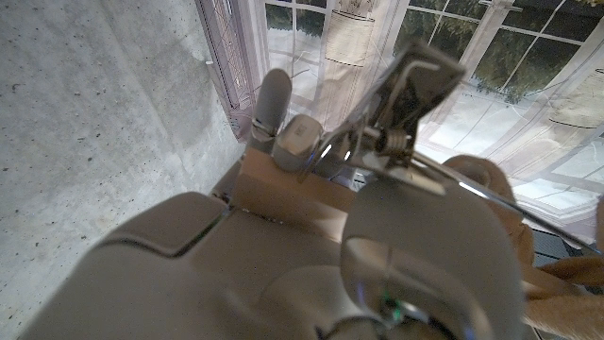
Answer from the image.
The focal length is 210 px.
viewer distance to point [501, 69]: 48.1 centimetres.
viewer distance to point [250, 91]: 79.7 centimetres.
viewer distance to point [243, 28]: 62.6 centimetres.
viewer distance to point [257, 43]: 65.5 centimetres.
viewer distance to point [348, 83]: 63.1 centimetres.
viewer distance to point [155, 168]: 72.6 centimetres.
